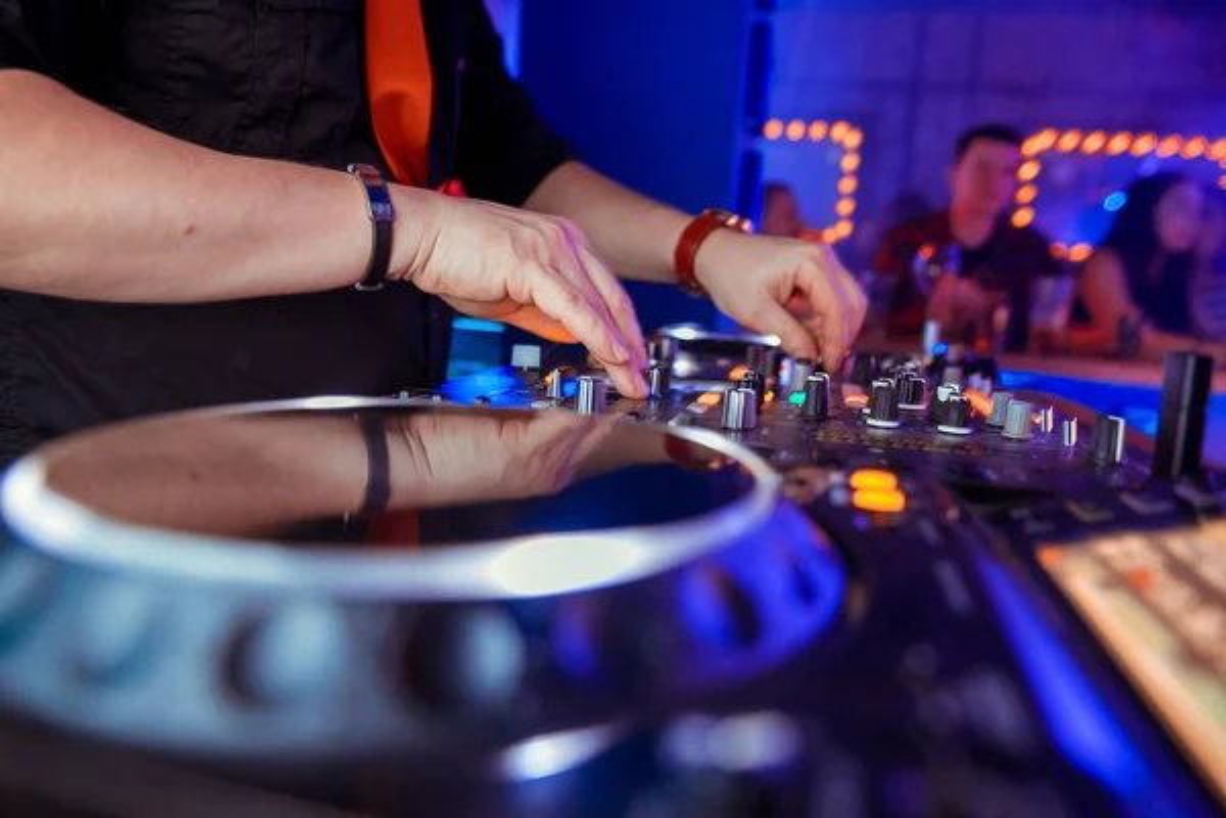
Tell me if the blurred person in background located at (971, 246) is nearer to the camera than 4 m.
yes

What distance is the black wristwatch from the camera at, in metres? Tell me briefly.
0.84 m from the camera.

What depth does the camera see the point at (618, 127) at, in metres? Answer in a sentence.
It's 1.85 m away.

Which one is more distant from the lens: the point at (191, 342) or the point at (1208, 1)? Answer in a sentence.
The more distant is the point at (1208, 1).

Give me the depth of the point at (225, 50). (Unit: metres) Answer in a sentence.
That's 0.92 m.

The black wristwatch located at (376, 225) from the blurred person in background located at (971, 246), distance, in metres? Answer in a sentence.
I'd say 2.11 m.

